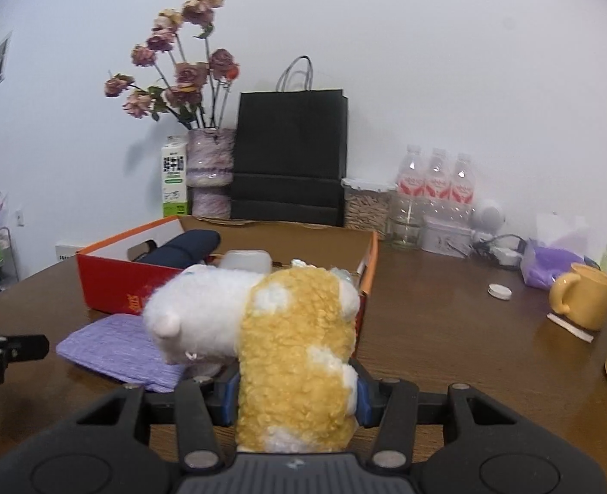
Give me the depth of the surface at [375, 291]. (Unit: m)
The depth is 0.426m.
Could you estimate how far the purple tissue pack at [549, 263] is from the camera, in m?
0.472m.
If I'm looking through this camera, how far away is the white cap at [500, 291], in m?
That's 0.432m.
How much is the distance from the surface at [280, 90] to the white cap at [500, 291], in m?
Roughly 0.678m.
